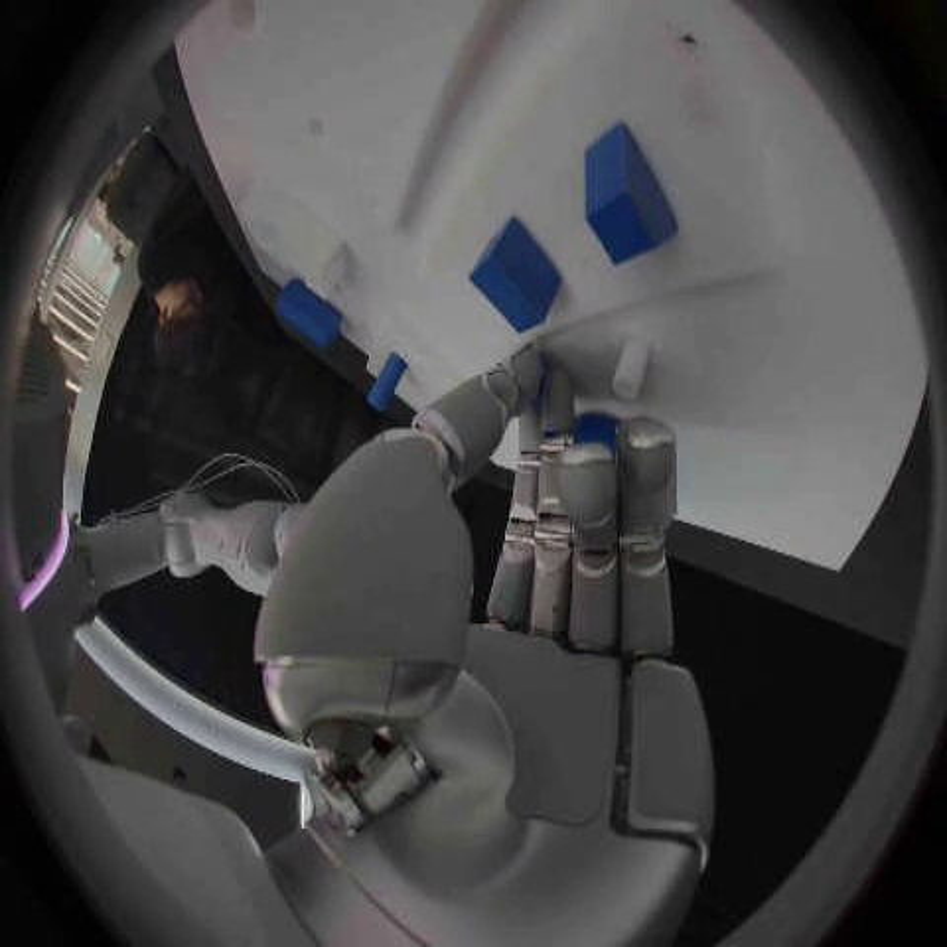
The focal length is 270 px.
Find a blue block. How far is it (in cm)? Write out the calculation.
Location: (513, 271)
Endpoints: (490, 244), (548, 309)
Span in the image = √((548 - 490)² + (309 - 244)²) = 87 px
True span ≈ 2.0 cm
Depth = focal length · true span / span in the image = 270 · 2.0 / 87 = 6.2 cm
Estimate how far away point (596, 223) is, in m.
0.035
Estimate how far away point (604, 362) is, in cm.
9.9
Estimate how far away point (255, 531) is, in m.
0.285
